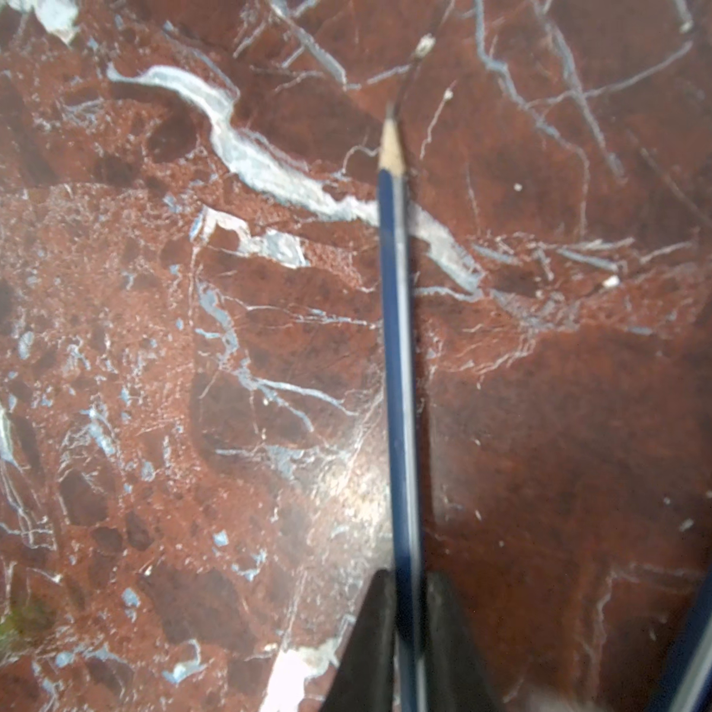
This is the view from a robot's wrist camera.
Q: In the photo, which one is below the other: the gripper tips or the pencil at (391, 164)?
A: the gripper tips
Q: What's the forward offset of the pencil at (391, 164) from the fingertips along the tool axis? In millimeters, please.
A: 43 millimeters
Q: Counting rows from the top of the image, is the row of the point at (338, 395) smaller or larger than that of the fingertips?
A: smaller
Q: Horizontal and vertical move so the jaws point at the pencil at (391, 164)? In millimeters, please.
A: left: 5 millimeters / up: 84 millimeters
